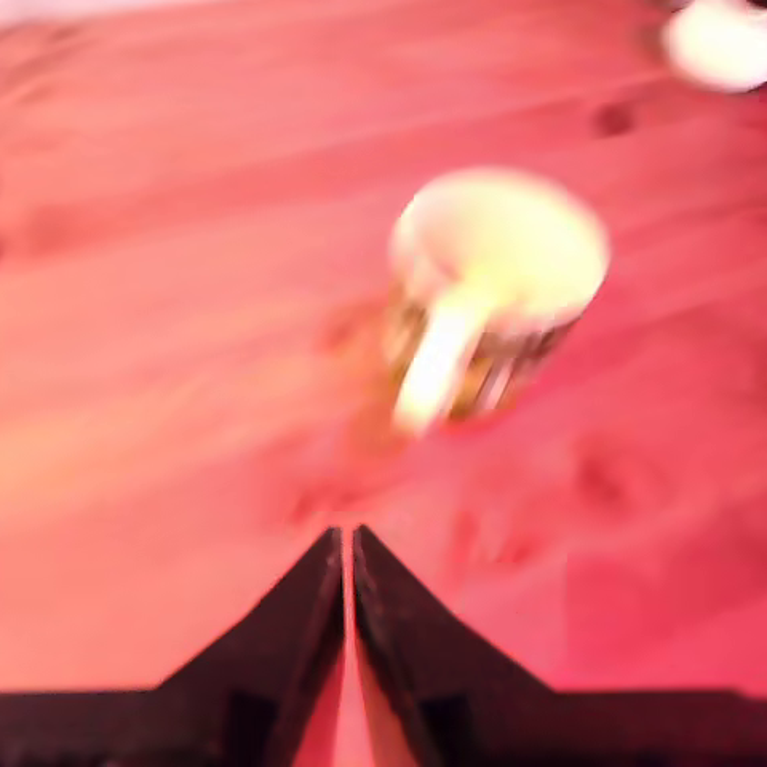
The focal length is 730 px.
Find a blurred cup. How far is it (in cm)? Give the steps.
Position in the image: (496, 272)
Edges: (392, 298), (587, 307)
Size in pixels = √((587 - 392)² + (307 - 298)²) = 195 px
Real size ≈ 7.5 cm
Depth = focal length · real size / size in pixels = 730 · 7.5 / 195 = 28.1 cm
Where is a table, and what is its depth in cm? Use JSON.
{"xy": [42, 401], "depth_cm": 32.2}
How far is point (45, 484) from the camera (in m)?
0.300
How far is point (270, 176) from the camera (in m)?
0.422
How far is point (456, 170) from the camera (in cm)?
43.8
